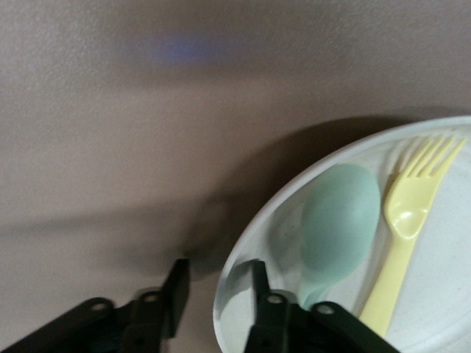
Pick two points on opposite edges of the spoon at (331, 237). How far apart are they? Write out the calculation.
Real size ≈ 3.4 cm
Endpoints: (301, 231), (370, 245)
Size in pixels = √((370 − 301)² + (245 − 231)²) = 70 px
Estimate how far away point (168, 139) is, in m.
0.12
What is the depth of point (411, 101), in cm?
13.0
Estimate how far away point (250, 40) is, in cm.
11.1
